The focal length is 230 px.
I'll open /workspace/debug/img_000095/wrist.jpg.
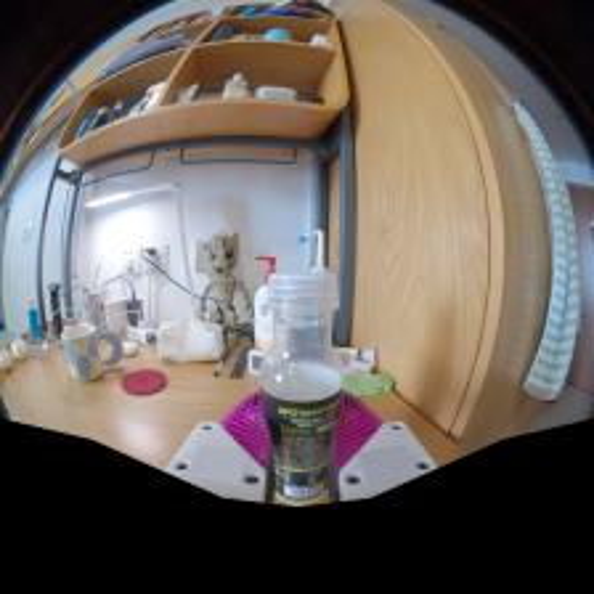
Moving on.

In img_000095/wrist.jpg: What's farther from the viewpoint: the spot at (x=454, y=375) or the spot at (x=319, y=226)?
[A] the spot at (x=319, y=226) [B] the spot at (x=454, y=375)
A
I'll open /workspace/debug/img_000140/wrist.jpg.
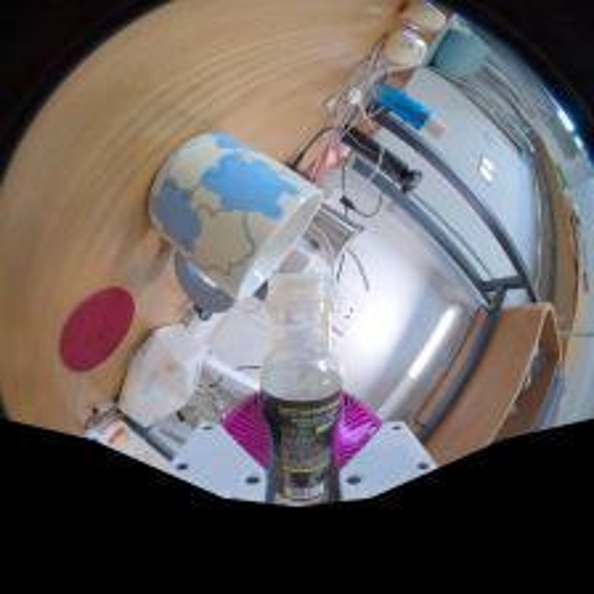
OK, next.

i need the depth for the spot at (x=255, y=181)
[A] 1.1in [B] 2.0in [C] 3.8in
C
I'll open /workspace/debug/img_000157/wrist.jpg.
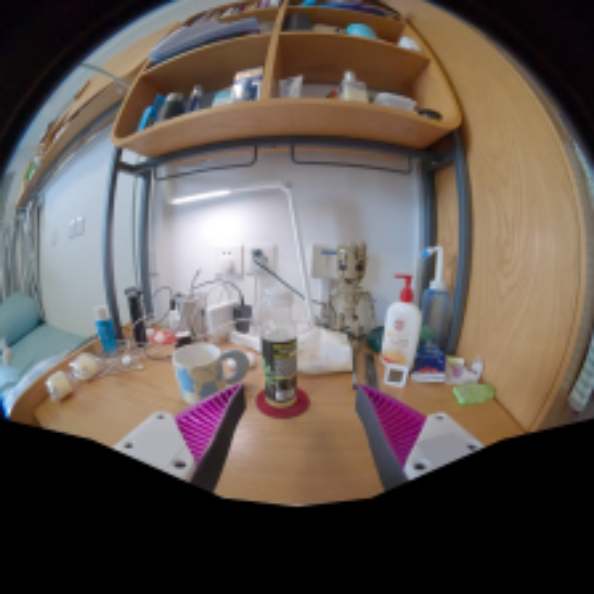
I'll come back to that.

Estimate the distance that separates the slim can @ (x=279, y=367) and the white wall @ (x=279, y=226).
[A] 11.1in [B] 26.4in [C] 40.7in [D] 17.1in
D
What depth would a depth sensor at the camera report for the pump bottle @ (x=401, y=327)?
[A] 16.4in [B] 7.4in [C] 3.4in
A
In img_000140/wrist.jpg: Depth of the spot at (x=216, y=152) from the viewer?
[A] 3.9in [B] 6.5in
A
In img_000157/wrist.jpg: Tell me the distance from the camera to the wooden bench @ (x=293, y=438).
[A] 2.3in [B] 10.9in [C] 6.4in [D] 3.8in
B
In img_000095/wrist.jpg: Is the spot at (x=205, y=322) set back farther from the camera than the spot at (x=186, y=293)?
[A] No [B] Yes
A
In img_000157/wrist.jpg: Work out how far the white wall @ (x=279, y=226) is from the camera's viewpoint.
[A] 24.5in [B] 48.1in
A
